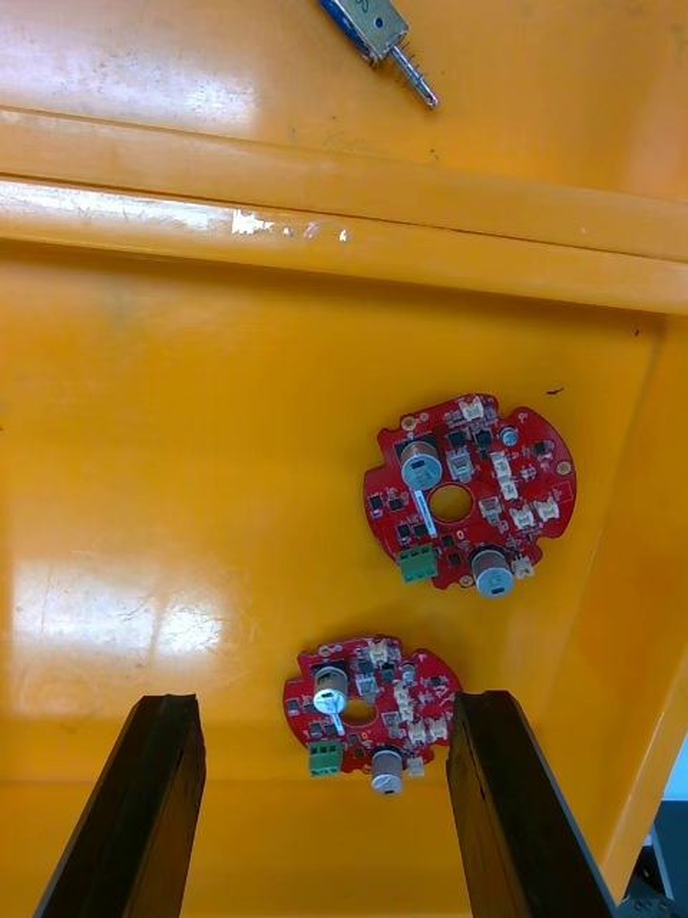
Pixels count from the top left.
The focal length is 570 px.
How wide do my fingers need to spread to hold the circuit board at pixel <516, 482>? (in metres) 0.090
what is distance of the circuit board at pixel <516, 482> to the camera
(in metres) 0.240
